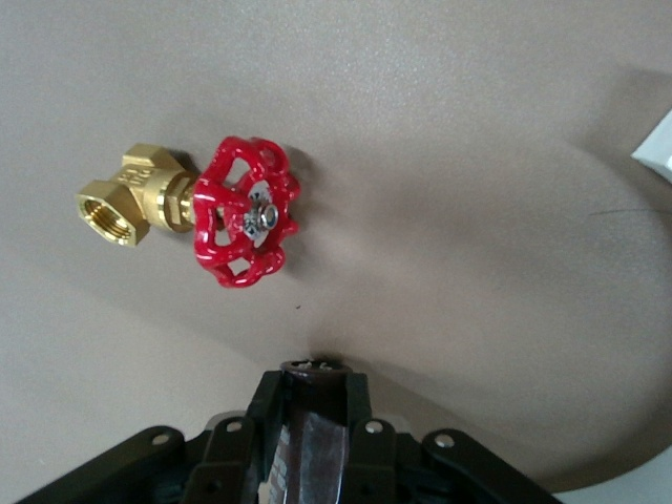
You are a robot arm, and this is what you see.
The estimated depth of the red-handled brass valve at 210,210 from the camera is 11.7 cm.
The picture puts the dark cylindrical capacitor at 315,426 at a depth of 14.6 cm.
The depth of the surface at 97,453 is 23.9 cm.
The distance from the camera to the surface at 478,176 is 14.1 cm.
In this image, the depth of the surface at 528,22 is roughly 12.4 cm.
